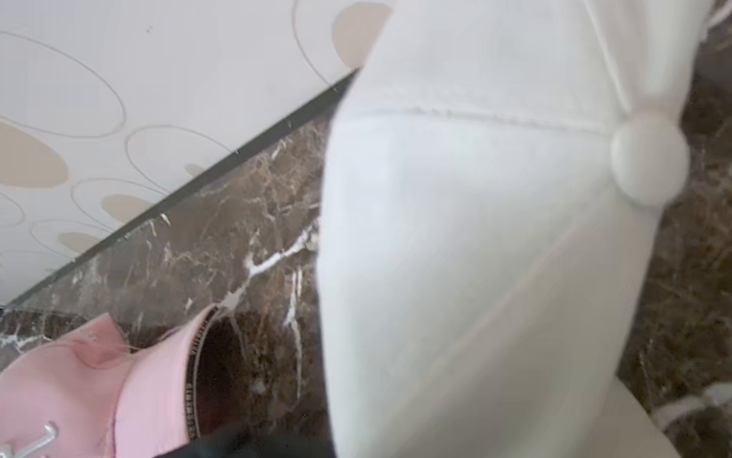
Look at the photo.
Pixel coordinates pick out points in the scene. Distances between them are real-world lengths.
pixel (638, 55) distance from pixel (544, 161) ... 24 millimetres.
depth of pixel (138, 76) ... 407 millimetres.
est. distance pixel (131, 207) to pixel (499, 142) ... 535 millimetres.
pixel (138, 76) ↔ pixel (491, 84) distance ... 366 millimetres.
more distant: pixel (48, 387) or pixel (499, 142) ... Pixel (48, 387).
